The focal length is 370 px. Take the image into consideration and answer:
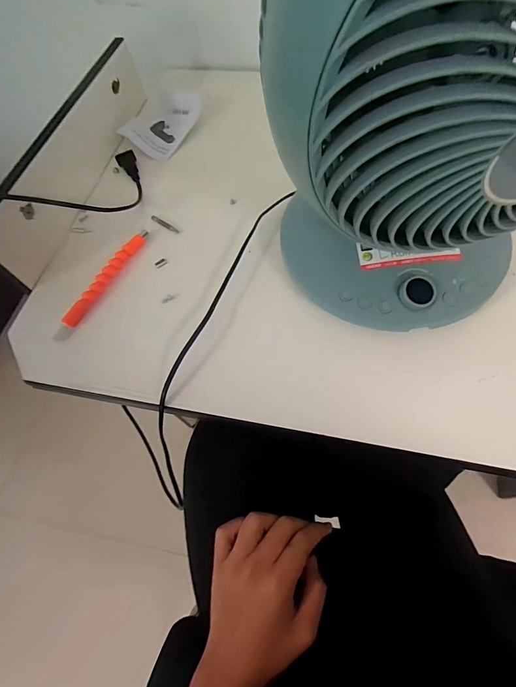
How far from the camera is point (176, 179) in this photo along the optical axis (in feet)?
1.691

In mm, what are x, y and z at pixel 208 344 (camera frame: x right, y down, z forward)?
(-53, 0, 394)

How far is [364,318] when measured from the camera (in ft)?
1.168

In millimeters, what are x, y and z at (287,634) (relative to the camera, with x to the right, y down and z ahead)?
(25, 245, 326)

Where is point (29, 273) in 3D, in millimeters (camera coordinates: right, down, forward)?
(-268, -84, 441)

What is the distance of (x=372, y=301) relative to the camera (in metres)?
0.354

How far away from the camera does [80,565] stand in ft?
4.690

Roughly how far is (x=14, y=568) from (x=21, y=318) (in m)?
1.290

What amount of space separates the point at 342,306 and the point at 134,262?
0.266 metres

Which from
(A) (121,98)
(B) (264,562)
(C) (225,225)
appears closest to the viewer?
(B) (264,562)

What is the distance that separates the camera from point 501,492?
0.916 meters

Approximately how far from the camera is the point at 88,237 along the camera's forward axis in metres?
0.475

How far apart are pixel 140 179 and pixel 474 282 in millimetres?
456

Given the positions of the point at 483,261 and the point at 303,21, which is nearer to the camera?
the point at 303,21

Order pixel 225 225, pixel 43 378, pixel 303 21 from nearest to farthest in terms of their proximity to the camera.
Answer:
pixel 303 21, pixel 43 378, pixel 225 225

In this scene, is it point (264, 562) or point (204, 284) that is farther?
point (204, 284)

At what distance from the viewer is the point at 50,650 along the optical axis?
1.606m

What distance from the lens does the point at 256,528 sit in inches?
14.16

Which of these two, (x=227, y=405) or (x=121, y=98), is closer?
(x=227, y=405)

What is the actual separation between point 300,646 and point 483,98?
0.409m

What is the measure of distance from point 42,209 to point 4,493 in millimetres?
1105

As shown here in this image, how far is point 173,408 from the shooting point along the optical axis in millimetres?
388

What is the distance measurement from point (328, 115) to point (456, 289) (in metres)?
0.241
